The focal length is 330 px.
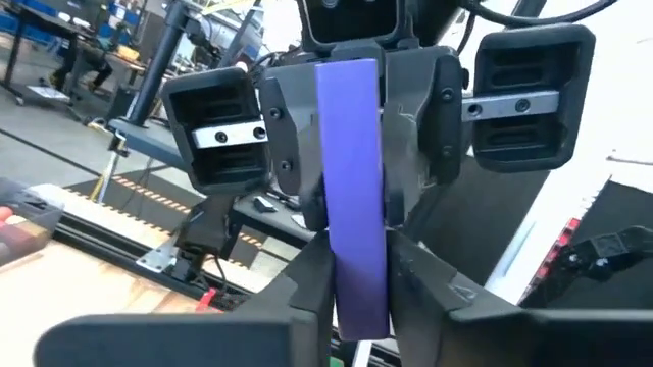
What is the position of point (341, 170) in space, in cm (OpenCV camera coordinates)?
(0.3, -0.4, 8.5)

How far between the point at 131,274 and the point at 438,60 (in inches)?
26.63

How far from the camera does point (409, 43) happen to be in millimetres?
163

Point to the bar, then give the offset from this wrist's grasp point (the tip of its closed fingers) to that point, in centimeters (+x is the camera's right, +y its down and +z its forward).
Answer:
(351,174), offset (-0.4, -2.2, -2.4)

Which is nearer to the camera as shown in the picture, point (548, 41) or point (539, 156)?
point (548, 41)

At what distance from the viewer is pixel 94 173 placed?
111.55 inches

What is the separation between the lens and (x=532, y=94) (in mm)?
144

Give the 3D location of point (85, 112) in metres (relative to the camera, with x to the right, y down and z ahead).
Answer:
(-2.926, -0.890, 3.919)

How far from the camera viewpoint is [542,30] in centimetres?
13.0

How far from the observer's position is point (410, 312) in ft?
0.269

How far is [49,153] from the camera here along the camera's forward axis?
281.3cm

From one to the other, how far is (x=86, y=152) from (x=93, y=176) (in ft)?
1.879

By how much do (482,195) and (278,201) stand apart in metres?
3.063

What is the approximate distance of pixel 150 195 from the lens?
9.450ft

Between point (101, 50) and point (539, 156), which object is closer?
point (539, 156)

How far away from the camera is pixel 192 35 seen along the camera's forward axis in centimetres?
99.1

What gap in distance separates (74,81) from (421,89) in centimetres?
508.7
